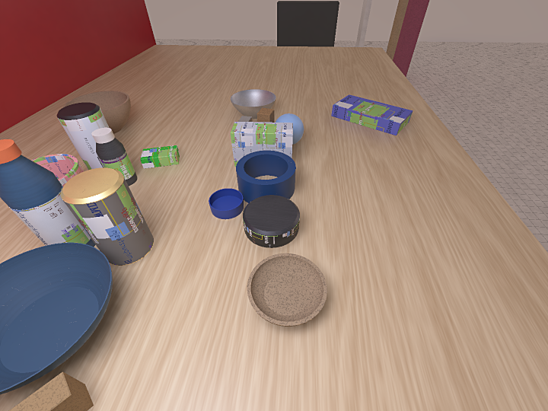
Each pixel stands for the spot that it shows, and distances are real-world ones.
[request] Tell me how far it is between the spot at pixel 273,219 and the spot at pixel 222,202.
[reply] approx. 4.6 in
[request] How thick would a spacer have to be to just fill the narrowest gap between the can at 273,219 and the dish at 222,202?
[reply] approx. 0.7 in
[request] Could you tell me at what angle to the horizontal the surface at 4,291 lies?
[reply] approx. 54 degrees
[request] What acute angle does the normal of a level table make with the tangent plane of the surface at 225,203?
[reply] approx. 90 degrees
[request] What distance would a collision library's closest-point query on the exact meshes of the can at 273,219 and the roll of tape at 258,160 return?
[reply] approx. 0.2 in
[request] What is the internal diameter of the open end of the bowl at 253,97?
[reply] approx. 4.5 in
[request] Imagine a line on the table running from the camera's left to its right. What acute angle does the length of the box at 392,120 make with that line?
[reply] approx. 39 degrees
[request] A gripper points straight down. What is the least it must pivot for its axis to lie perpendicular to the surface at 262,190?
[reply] approx. 90 degrees
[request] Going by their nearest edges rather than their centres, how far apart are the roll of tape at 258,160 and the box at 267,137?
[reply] approx. 0.4 in
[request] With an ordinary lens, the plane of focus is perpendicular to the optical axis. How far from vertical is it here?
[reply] approx. 43 degrees
